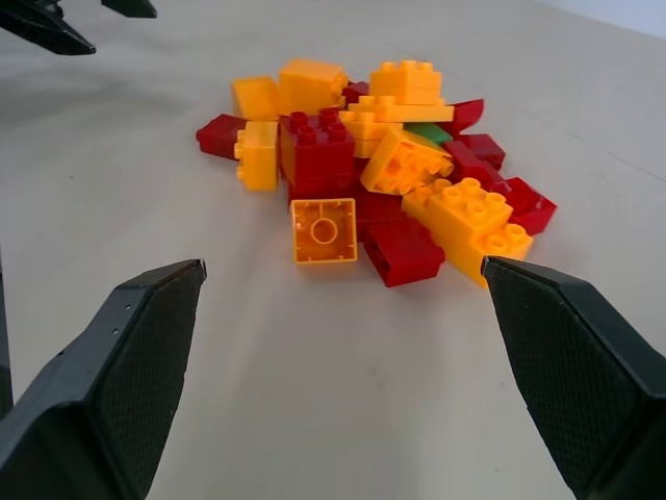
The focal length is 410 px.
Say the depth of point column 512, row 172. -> Point column 512, row 172 sits about 27.6 cm away.
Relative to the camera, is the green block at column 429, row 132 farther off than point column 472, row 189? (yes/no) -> yes
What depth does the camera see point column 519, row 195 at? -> Point column 519, row 195 sits about 22.5 cm away.
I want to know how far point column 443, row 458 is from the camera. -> 14.1 cm from the camera.
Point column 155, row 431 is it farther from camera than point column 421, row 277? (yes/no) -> no
